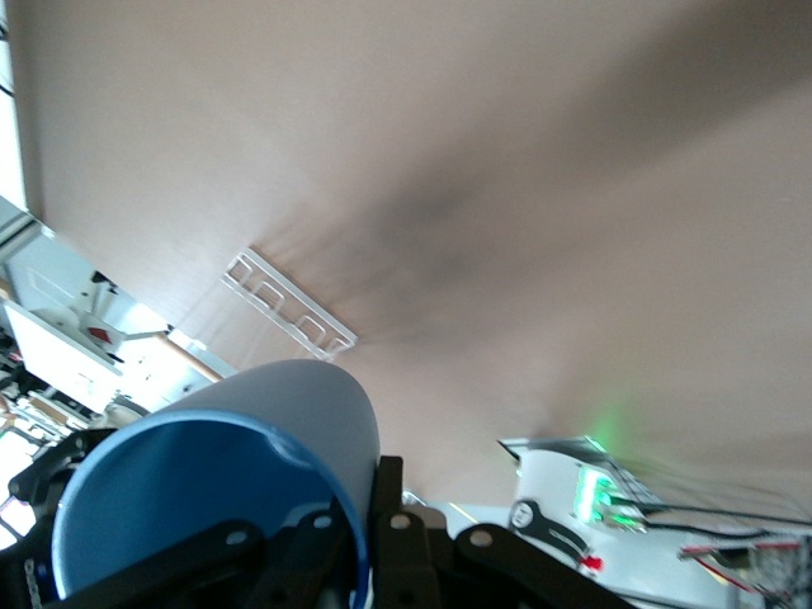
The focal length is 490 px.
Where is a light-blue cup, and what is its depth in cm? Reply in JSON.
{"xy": [184, 453], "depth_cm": 17.2}
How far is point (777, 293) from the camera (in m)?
0.418
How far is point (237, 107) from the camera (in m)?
0.527
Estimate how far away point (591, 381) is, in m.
0.623
